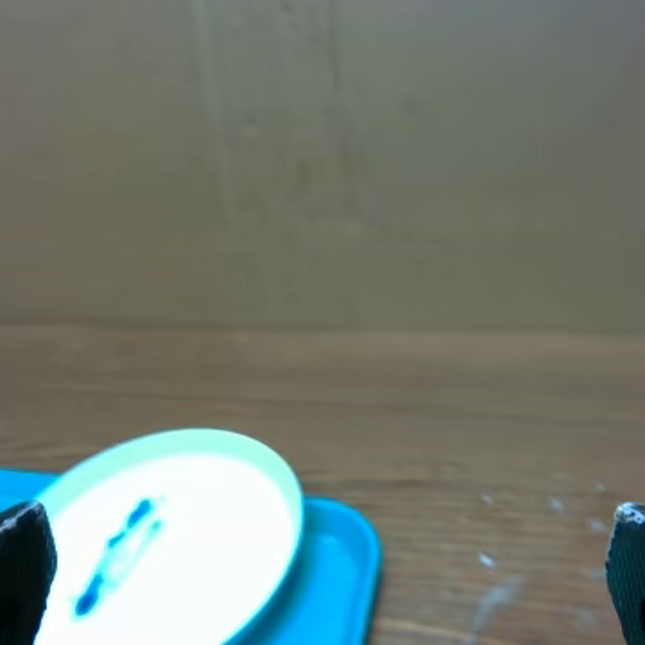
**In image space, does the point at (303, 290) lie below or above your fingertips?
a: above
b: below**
a

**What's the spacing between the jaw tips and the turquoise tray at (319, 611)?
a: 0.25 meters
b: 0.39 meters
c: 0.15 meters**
a

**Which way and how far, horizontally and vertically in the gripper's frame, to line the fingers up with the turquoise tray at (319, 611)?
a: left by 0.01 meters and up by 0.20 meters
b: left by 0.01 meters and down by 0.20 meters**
b

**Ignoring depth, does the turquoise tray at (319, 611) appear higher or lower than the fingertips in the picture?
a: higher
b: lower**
b

